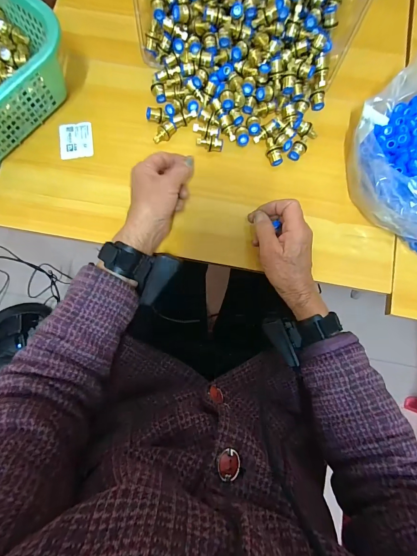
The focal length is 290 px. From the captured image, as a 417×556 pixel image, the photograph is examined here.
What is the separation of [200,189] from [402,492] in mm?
419

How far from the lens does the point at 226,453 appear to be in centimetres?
27.8

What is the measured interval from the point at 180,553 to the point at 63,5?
712 millimetres

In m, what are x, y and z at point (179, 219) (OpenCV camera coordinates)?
(-0.042, -0.085, 0.420)

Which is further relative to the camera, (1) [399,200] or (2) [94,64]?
(2) [94,64]

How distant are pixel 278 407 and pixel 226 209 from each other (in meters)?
0.289

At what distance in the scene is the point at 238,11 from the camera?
40.8cm

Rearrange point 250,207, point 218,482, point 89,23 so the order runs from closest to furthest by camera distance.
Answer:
point 218,482 → point 250,207 → point 89,23

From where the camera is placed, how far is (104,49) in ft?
1.544

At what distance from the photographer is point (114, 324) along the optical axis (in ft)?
1.121

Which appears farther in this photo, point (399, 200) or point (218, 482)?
point (399, 200)

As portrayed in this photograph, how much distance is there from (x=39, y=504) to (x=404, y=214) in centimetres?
47.5

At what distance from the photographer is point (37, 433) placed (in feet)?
0.812

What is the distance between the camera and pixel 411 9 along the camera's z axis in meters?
0.489

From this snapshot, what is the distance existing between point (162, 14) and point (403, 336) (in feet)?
3.138

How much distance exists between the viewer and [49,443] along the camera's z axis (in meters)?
0.250

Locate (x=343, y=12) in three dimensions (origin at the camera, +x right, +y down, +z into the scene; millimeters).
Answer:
(194, -383, 417)

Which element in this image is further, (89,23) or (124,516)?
(89,23)

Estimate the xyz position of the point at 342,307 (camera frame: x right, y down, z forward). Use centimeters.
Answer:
(42.8, 9.4, 92.1)

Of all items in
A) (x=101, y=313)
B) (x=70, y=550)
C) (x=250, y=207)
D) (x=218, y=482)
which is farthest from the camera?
(x=250, y=207)

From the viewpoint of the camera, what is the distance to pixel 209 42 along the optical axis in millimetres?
426

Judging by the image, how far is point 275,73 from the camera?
1.402 ft

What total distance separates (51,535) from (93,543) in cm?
2.3
